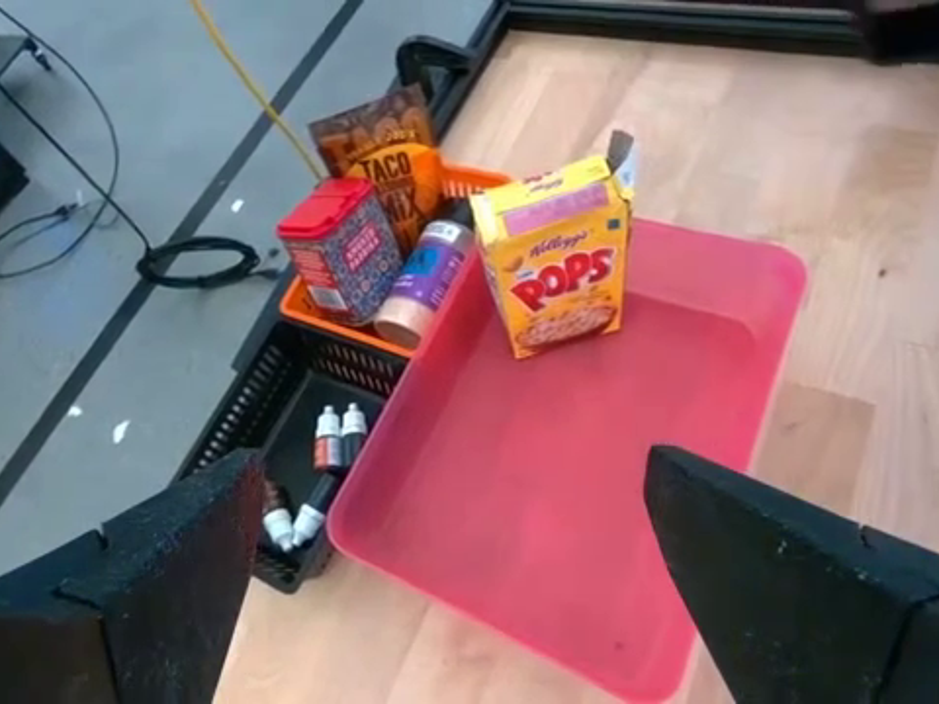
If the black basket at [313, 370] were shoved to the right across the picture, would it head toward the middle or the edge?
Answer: the middle
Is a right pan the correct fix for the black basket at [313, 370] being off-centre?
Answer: no
